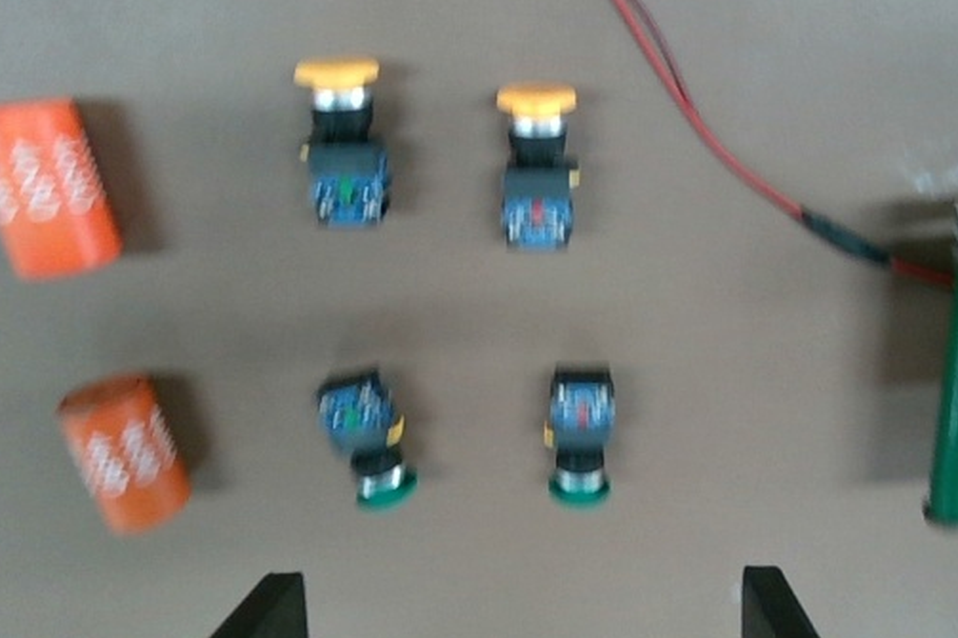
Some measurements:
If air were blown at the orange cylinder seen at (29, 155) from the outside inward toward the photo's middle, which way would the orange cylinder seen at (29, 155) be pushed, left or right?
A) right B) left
A
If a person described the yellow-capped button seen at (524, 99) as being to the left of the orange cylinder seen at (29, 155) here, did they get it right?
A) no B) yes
A
